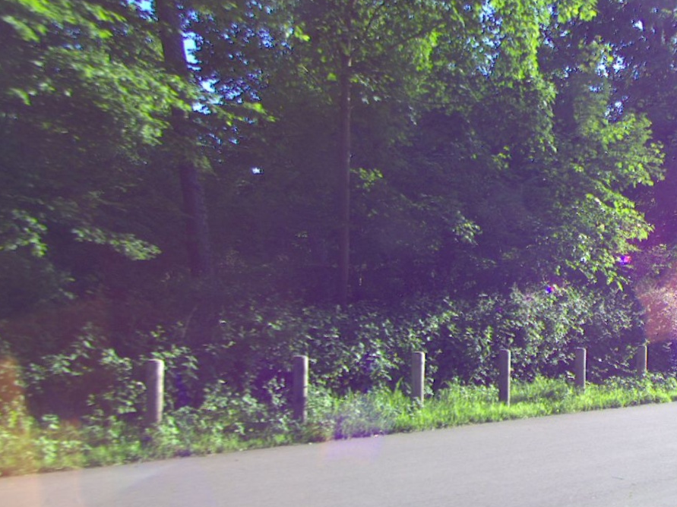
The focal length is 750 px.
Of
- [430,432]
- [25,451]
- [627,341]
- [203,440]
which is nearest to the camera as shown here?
[25,451]

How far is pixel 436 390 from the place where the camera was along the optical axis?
10.5 m

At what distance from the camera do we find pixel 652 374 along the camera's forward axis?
1249cm

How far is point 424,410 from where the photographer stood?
935 centimetres

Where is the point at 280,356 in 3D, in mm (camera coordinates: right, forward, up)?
(-697, 9624, -1249)

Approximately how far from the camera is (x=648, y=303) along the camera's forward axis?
46.5ft

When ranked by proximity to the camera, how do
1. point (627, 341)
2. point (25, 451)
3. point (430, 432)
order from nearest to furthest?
point (25, 451), point (430, 432), point (627, 341)

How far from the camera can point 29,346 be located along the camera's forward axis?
342 inches

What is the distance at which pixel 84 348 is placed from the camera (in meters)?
9.05

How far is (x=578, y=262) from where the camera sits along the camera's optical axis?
1375cm

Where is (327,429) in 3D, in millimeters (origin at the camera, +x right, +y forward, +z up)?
(-100, 8451, -1892)

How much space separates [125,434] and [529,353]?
21.3 ft

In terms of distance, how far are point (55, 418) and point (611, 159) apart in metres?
10.3

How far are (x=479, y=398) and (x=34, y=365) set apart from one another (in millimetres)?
5291

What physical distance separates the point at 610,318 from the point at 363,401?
611cm

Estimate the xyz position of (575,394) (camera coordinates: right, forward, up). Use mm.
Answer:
(3554, 10834, -2022)

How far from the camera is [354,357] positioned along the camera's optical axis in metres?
10.0

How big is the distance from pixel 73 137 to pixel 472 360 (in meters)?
5.88

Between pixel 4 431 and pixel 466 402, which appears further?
pixel 466 402

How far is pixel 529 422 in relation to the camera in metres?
9.34

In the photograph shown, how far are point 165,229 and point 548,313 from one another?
9307mm

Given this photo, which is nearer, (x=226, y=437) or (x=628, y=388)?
(x=226, y=437)

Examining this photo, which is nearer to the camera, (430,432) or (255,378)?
(430,432)
